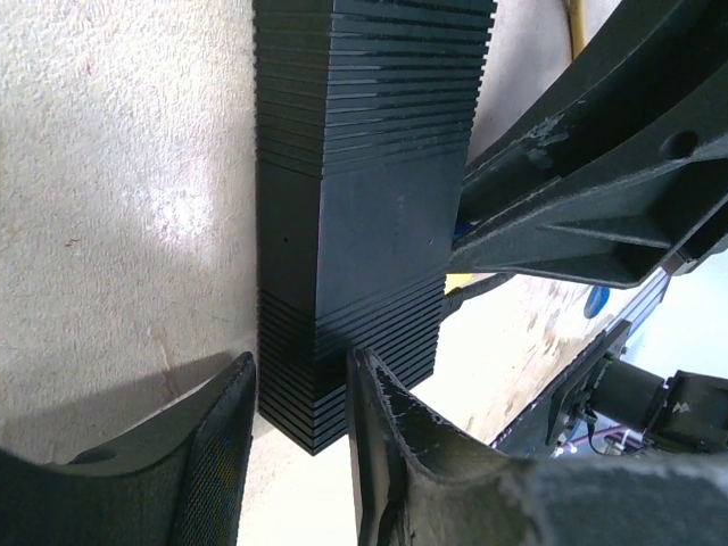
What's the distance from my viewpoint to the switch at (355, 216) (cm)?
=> 13.1 cm, roughly.
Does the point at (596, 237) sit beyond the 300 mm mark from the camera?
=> Nope.
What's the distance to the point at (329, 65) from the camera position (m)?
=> Roughly 0.108 m from the viewpoint.
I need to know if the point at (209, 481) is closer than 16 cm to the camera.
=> Yep.
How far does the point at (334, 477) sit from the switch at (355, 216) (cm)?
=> It comes to 14.6 cm.
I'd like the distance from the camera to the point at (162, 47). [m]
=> Approximately 0.102 m.
